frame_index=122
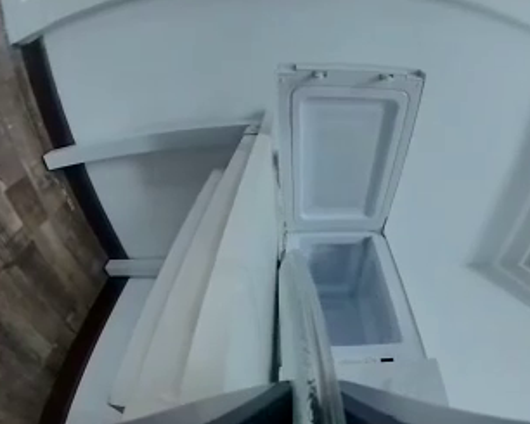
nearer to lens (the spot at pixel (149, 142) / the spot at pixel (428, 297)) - the spot at pixel (149, 142)
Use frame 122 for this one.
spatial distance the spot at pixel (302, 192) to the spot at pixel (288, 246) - 12.6 centimetres
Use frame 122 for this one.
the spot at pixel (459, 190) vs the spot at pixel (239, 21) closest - the spot at pixel (239, 21)
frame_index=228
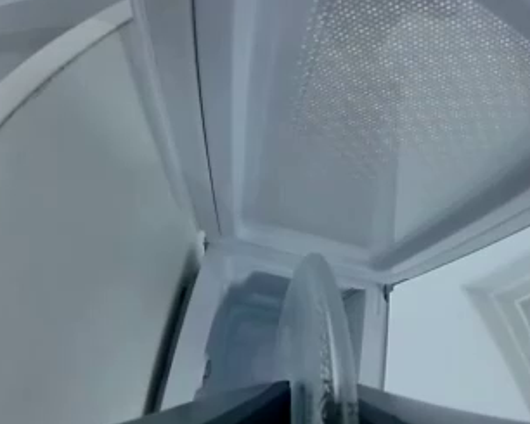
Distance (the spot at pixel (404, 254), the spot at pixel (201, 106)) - 20.1 centimetres
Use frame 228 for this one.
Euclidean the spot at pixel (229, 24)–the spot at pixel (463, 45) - 8.5 centimetres
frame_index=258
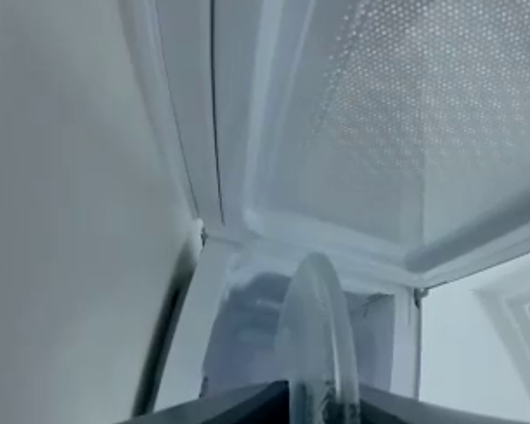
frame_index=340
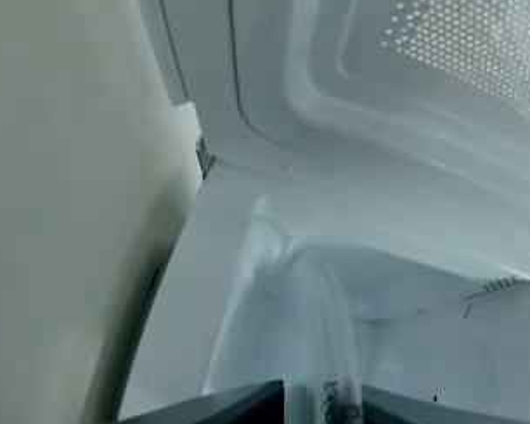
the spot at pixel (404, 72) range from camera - 6.8 centimetres
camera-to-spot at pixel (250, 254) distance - 12.3 centimetres
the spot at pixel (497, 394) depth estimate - 9.8 centimetres
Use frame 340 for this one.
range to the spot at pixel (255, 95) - 8.5 centimetres
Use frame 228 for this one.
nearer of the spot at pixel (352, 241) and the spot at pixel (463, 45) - the spot at pixel (463, 45)
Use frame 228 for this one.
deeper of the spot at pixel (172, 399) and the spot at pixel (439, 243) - the spot at pixel (172, 399)
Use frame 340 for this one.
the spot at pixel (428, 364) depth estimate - 18.8 centimetres
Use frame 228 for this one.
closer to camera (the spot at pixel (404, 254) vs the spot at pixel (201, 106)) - the spot at pixel (201, 106)
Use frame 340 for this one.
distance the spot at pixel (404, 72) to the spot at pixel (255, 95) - 4.7 centimetres
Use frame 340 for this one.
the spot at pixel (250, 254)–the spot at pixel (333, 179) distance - 5.2 centimetres
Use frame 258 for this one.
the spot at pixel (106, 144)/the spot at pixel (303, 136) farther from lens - the spot at pixel (303, 136)
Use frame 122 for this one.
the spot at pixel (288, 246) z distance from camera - 57.7 centimetres
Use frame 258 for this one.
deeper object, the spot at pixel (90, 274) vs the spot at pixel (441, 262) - the spot at pixel (441, 262)
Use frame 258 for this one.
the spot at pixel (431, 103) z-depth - 8.9 centimetres
